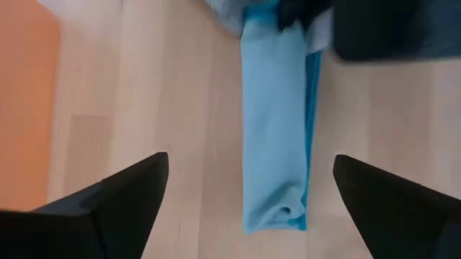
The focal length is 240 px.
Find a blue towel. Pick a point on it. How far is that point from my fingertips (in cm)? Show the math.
Where the fingertips would meet: pixel (255, 170), depth ≈ 10.9 cm
Blue towel: pixel (279, 93), depth ≈ 19.4 cm
Ahead = object depth - fingertip depth = 19.4 - 10.9 = 8.5 cm
Right of the fingertips ≈ 2.8 cm
Down from the fingertips ≈ -4.8 cm
Distance = √(ahead² + right² + down²) = √(8.5² + 2.8² + (-4.8)²) = 10.2 cm
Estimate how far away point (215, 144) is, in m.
0.223
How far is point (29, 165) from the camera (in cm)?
21.9
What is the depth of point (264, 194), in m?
0.195
